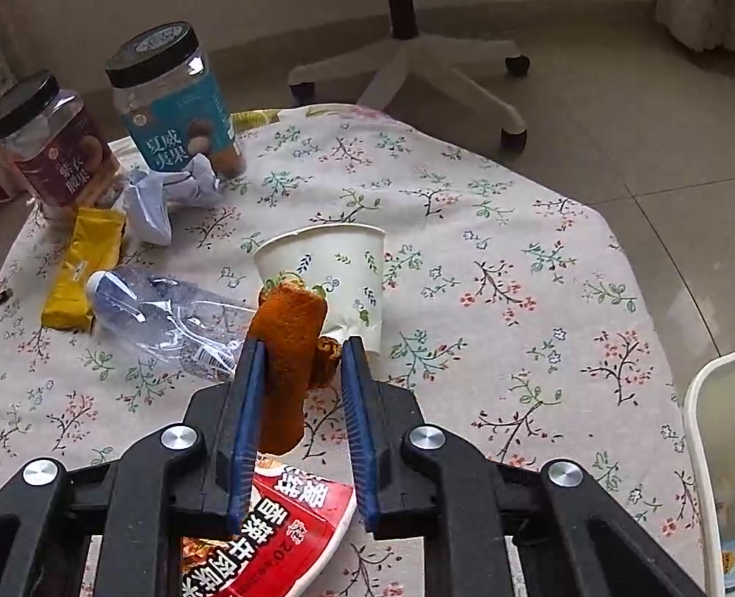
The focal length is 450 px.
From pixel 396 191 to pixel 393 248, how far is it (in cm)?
5.8

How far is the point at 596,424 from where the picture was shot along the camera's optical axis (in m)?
0.254

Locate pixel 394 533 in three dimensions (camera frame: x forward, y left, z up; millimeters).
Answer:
(73, -6, -42)

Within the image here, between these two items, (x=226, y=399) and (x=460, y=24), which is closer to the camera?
(x=226, y=399)

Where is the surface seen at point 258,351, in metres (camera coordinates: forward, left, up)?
(0.111, 0.027, -0.014)

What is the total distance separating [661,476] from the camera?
0.733ft

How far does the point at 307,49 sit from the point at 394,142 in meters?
0.912

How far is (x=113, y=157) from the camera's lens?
43.6 cm

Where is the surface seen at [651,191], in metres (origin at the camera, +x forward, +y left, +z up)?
(0.707, -0.533, 0.175)

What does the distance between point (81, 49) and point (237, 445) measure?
4.735 ft

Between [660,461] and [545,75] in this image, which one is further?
[545,75]

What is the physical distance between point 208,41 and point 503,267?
1173 millimetres

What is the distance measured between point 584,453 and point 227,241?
324 mm

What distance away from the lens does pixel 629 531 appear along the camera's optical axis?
58 mm

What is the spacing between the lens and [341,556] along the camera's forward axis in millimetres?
231

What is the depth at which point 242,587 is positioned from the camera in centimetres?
18.6

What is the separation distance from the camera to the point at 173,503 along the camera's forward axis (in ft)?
0.219

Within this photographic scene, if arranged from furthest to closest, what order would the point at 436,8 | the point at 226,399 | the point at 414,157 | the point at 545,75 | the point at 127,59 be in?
the point at 436,8 > the point at 545,75 > the point at 414,157 > the point at 127,59 > the point at 226,399

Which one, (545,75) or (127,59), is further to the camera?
(545,75)

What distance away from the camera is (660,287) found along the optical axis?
598 millimetres

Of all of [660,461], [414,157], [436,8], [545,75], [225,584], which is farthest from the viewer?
[436,8]

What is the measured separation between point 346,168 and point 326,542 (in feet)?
1.078

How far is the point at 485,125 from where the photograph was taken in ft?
2.793
